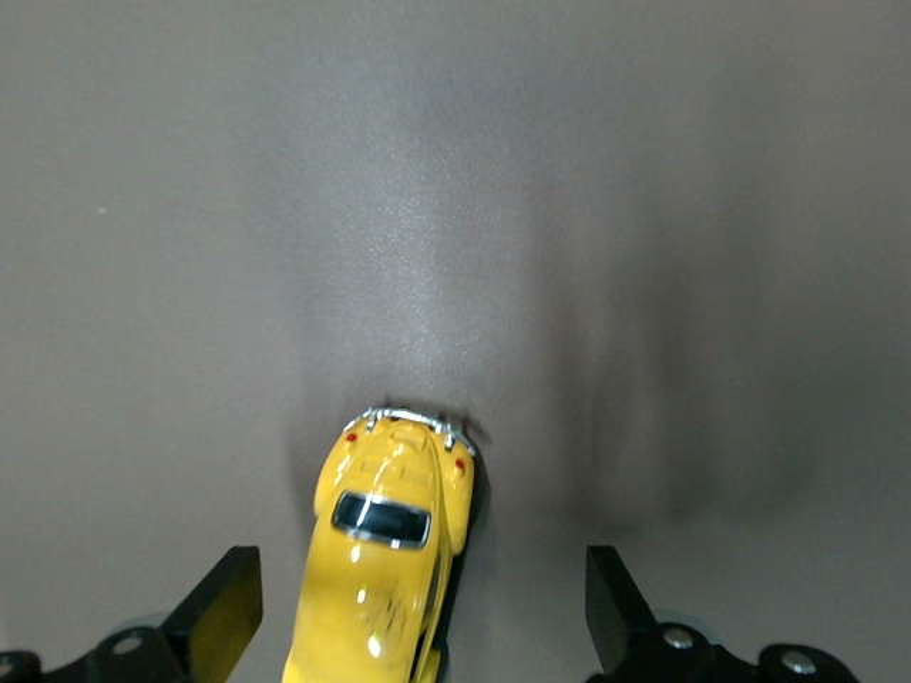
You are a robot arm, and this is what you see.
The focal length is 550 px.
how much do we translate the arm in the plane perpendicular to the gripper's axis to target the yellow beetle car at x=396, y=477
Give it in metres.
In the plane perpendicular to the gripper's axis, the tool must move to align with the yellow beetle car by 0.01 metres to the left and 0.03 metres up.
